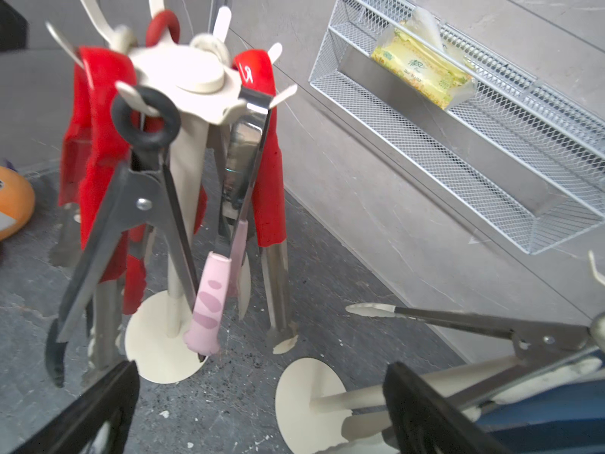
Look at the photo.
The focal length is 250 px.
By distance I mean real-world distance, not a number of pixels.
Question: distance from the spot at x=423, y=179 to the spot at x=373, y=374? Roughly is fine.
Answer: ~371 millimetres.

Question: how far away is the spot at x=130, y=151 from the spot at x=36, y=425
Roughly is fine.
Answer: ~408 millimetres.

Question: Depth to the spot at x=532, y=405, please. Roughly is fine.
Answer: ~170 millimetres.

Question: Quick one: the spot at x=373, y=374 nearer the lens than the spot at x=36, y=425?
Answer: No.

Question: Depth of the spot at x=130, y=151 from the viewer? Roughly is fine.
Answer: ~89 millimetres.

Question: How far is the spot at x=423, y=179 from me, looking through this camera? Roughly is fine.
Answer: ~549 millimetres.

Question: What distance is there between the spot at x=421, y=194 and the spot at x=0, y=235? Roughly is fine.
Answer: ~741 millimetres.

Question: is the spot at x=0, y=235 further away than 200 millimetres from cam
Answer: Yes.

